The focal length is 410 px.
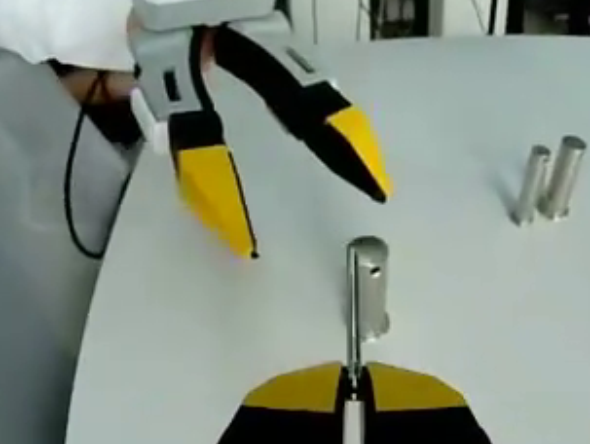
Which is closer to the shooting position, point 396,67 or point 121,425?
point 121,425

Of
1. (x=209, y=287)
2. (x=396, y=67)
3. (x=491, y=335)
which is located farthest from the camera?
(x=396, y=67)

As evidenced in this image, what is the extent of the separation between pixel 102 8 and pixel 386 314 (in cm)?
27.0

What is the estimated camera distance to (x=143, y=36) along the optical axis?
18.8 centimetres

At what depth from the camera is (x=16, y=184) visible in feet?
0.882

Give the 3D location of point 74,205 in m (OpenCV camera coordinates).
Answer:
(-0.189, -0.010, 0.319)

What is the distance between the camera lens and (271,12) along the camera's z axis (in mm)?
213

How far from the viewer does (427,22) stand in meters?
0.845

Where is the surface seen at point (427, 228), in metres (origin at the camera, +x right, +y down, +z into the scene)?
(0.092, 0.006, 0.277)

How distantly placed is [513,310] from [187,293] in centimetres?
20.2

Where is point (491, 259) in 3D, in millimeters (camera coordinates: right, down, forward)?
(128, 27, 248)

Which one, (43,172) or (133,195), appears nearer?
(43,172)

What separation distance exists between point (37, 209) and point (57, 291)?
0.066 meters

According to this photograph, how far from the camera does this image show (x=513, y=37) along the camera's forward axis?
1.869ft

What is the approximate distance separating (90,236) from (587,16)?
3068 mm

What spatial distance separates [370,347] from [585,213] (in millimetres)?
203

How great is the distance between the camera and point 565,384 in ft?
0.574

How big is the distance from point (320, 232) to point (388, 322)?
0.291ft

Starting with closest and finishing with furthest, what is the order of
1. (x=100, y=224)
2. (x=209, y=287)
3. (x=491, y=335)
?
(x=491, y=335), (x=209, y=287), (x=100, y=224)

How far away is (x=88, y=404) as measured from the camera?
202mm

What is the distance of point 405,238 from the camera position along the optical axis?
0.274 m

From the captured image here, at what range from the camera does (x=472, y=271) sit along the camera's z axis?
0.802 ft
